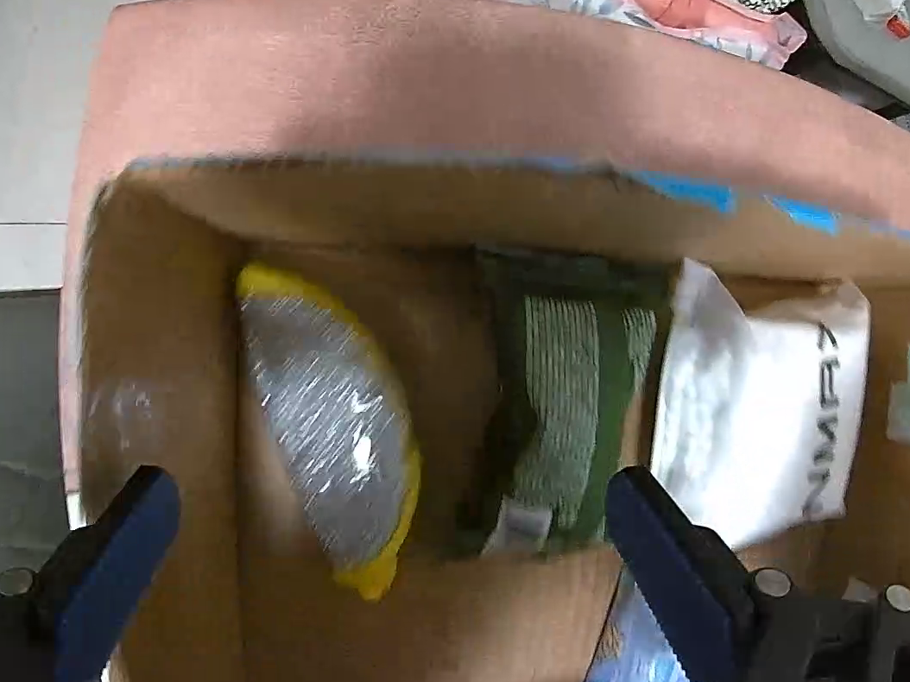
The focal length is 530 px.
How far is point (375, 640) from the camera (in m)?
0.207
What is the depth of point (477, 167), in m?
0.099
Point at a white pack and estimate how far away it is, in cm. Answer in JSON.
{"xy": [767, 412], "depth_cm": 15.5}
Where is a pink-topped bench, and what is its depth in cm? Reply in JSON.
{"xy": [473, 92], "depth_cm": 21.3}
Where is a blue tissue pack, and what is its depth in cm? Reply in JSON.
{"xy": [637, 679], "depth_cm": 17.5}
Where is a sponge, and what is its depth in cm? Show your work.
Pixel: (335, 429)
Endpoints: (249, 261), (402, 544)
Span in the image = √((402 − 249)² + (544 − 261)²) = 322 px
Actual span ≈ 11.2 cm
Depth = focal length × actual span ÷ span in the image = 530 × 11.2 ÷ 322 = 18.4 cm
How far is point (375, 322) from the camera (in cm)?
20.3
